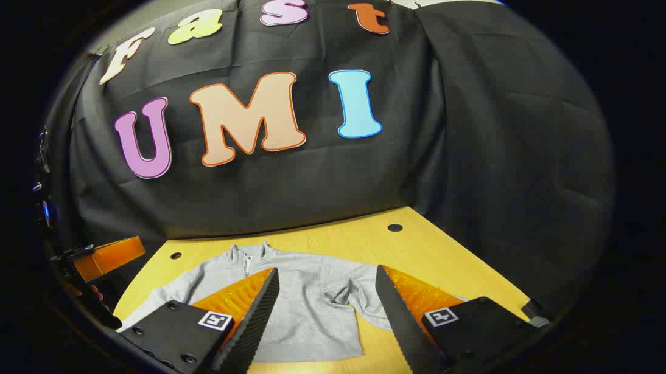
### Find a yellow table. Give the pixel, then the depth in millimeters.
(423, 250), 527 mm

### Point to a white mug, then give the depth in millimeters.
no white mug visible

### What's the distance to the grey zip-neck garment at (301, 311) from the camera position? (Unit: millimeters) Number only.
327

